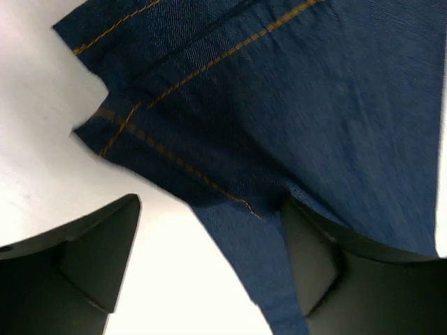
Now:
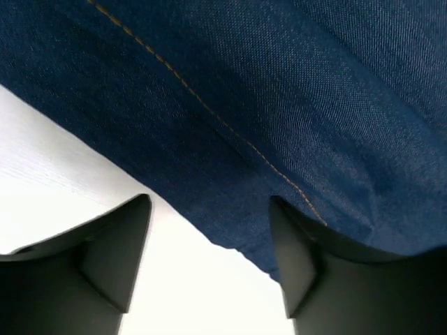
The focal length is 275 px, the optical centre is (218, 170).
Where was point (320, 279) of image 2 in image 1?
on the gripper
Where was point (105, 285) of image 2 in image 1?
on the gripper
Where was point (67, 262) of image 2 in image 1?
on the gripper
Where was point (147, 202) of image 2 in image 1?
on the gripper
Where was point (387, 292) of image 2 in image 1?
on the gripper
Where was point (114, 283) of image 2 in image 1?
on the gripper
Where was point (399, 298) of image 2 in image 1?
on the gripper
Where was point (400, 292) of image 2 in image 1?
on the gripper
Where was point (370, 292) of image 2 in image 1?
on the gripper
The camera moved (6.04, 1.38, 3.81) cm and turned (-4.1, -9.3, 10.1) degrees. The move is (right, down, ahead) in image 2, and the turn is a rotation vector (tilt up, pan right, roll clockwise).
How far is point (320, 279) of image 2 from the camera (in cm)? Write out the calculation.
Match in image 1: it moves with the camera, so can't triangulate
Depth by eye ≈ 6.9 cm
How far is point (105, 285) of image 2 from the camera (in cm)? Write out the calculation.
Match in image 1: it moves with the camera, so can't triangulate
Depth by eye ≈ 9.0 cm
